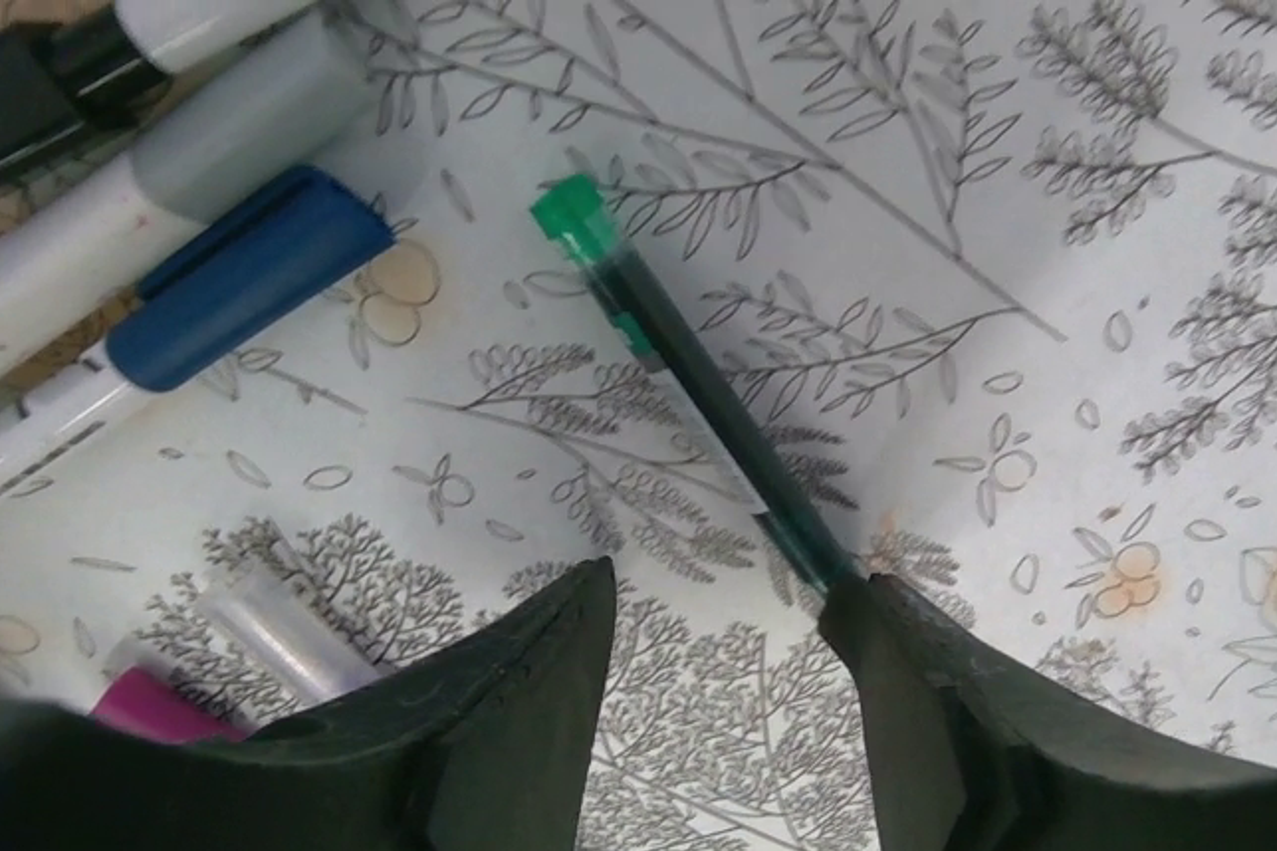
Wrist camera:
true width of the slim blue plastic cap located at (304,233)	15 millimeters.
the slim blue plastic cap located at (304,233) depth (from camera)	110 millimeters.
